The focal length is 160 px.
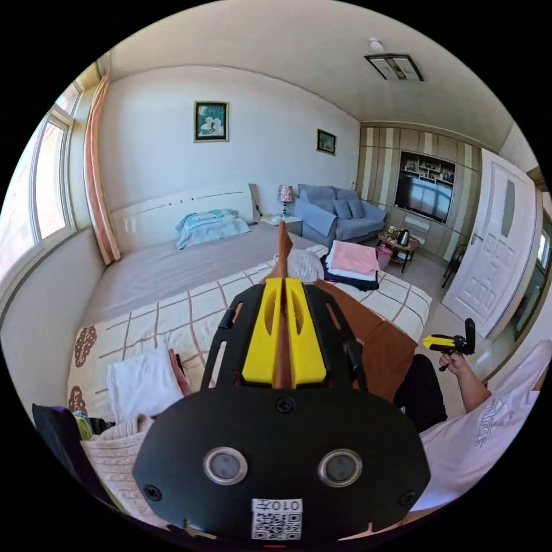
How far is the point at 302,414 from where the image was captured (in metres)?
0.04

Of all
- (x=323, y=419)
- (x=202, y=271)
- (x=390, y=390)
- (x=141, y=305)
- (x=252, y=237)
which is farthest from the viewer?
(x=252, y=237)

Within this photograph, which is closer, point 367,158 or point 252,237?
point 252,237

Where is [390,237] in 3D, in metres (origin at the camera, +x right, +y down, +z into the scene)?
(1.945, -0.768, 2.315)

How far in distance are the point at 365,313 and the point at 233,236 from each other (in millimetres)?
1572

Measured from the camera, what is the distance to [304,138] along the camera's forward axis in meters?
2.21

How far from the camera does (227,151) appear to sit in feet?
5.80

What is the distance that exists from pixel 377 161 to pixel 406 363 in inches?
176.30

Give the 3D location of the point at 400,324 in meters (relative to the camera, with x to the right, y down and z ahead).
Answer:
(0.630, 0.216, 0.664)

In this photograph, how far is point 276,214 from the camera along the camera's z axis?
265.9cm

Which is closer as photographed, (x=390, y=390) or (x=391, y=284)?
(x=390, y=390)

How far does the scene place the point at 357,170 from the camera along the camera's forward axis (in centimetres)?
334.5

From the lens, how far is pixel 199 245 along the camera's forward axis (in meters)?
1.58

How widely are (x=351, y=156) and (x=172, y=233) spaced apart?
418.4cm

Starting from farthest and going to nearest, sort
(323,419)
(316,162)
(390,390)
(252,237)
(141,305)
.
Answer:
1. (316,162)
2. (252,237)
3. (141,305)
4. (390,390)
5. (323,419)

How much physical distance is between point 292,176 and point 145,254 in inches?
101.66

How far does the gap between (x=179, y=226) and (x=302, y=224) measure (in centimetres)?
190.1

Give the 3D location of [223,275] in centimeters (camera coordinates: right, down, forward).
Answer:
(-37.2, -4.6, 108.1)

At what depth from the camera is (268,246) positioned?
146.9 cm

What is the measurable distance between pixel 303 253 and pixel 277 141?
224.0cm

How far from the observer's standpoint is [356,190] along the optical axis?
3.62m

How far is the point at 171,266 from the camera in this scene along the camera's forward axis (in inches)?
47.37

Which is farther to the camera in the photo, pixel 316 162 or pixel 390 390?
pixel 316 162
